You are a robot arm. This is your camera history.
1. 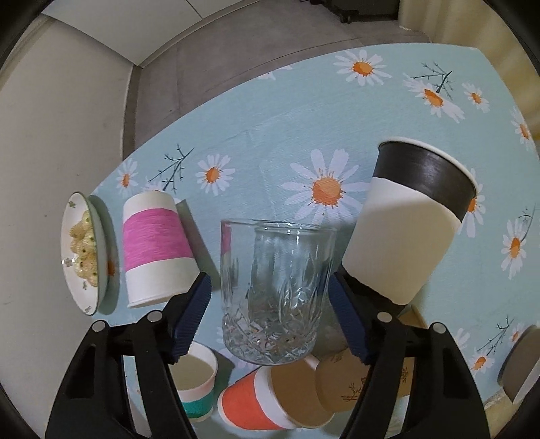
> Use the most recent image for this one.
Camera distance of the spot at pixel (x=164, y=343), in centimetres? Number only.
6.3
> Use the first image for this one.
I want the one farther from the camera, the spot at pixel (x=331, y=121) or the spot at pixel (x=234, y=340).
spot at pixel (x=331, y=121)
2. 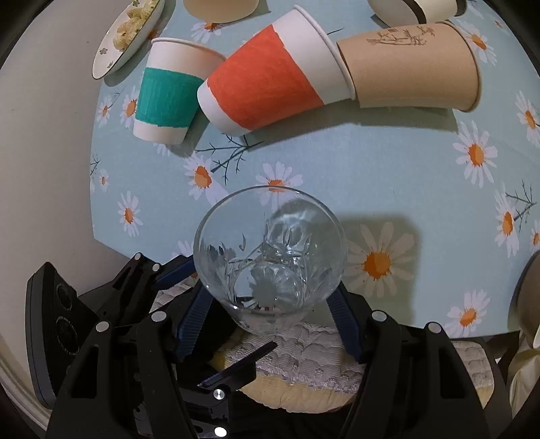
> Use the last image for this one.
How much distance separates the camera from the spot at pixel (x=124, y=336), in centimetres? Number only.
6.2
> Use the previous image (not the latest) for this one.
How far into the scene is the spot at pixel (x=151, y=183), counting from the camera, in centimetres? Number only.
21.4
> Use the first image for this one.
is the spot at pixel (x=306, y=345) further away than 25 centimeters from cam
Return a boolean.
False
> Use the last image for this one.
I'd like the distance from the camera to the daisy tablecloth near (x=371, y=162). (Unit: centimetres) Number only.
13.7
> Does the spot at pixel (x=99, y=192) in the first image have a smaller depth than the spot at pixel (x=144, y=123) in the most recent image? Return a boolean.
False
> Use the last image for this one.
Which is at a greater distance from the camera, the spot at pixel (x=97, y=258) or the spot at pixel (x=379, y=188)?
spot at pixel (x=97, y=258)
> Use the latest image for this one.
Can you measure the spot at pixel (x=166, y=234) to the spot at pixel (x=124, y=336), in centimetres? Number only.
17.8
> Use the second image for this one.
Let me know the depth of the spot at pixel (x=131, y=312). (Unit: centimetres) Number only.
12.6
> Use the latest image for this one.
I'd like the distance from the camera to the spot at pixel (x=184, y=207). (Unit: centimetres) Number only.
20.7
